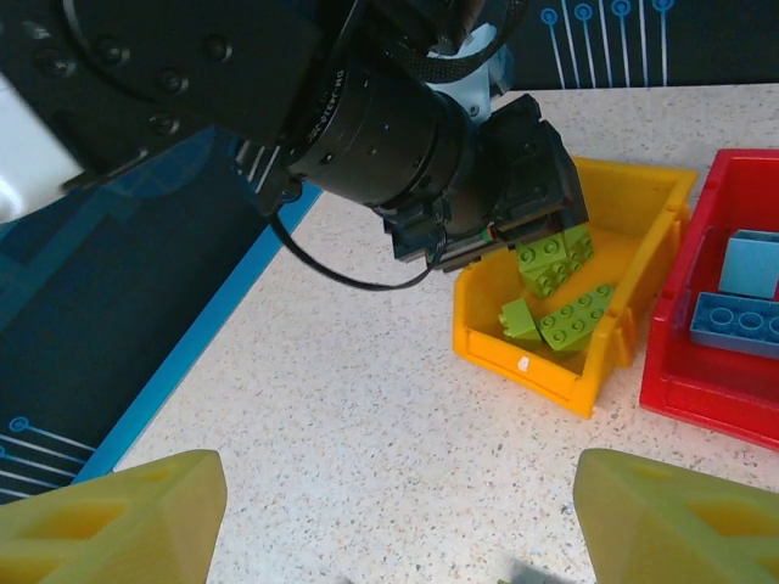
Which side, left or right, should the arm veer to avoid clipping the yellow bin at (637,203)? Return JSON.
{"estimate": "left"}
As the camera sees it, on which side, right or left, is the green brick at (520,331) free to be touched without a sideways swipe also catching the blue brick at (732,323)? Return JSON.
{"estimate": "left"}
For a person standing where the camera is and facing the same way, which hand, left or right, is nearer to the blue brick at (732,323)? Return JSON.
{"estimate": "right"}
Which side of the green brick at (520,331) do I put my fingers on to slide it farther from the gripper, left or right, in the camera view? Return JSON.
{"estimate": "left"}
